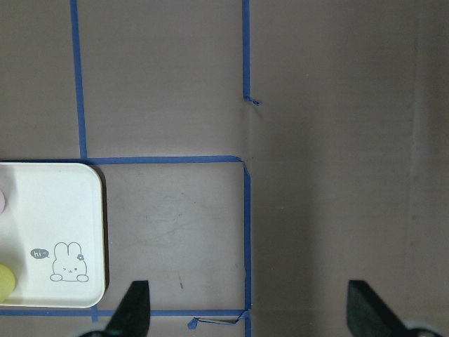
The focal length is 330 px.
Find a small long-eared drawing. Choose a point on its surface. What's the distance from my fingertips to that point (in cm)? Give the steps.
Where the fingertips would meet: at (251, 286), depth ~ 16.0 cm
Small long-eared drawing: at (69, 265), depth ~ 49.6 cm
Ahead = object depth - fingertip depth = 49.6 - 16.0 = 33.6 cm
Right of the fingertips ~ -25.2 cm
Down from the fingertips ~ 8.8 cm
Straight-line distance = sqrt(ahead**2 + right**2 + down**2) = sqrt(33.6**2 + (-25.2)**2 + 8.8**2) = 42.9 cm
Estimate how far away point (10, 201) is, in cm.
48.6
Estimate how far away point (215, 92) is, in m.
0.464
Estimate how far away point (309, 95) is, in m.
0.462
